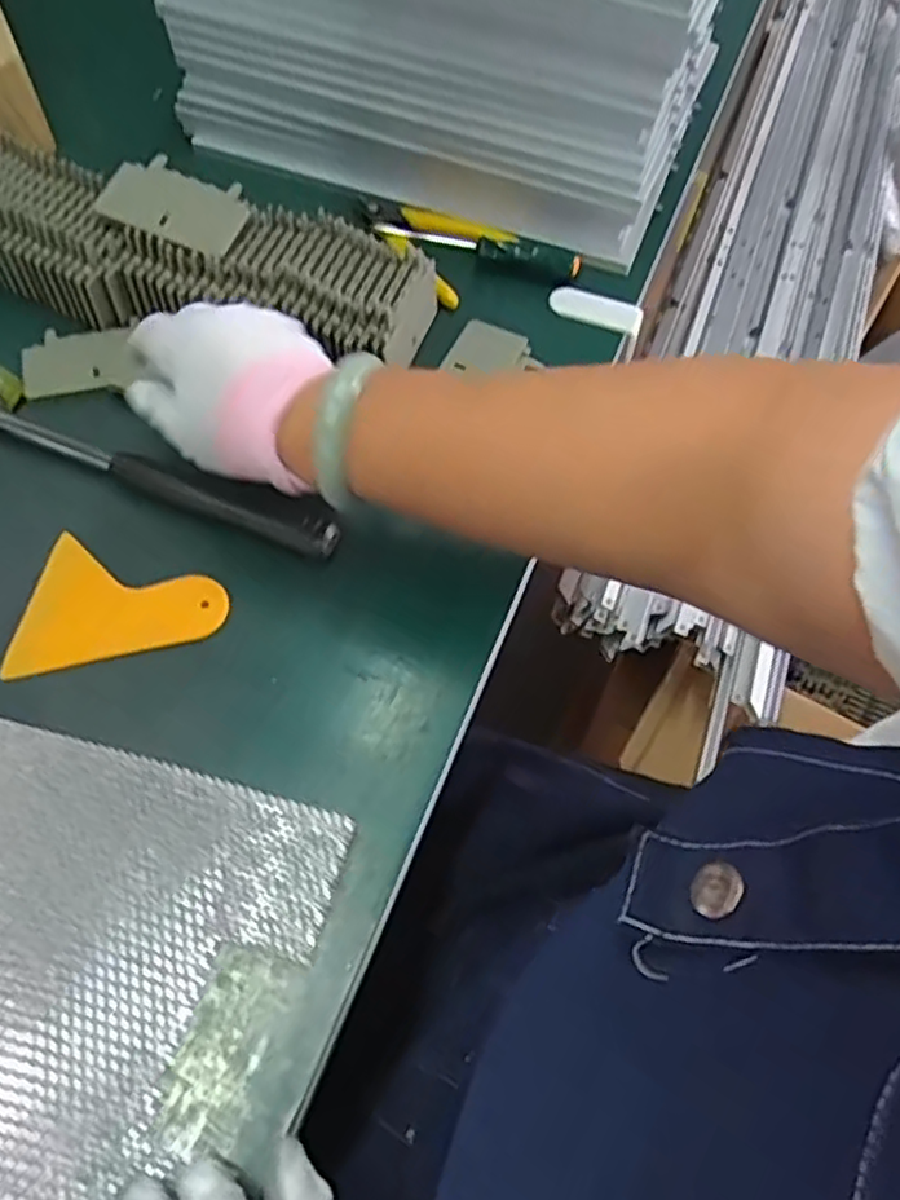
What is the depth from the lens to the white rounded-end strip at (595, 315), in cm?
56.0
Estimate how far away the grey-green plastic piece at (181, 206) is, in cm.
51.0
